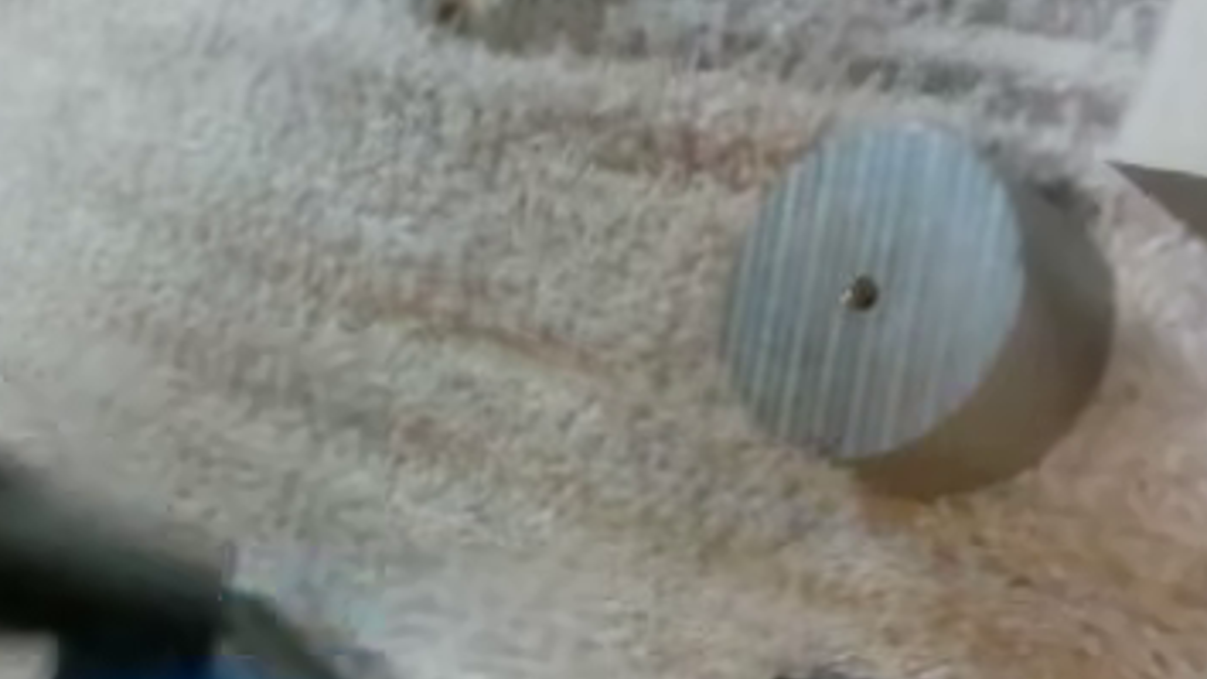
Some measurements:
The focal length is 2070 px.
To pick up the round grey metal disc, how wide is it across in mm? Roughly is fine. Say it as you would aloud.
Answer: fifty-six millimetres
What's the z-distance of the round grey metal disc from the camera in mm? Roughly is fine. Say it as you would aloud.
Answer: two hundred ninety-eight millimetres
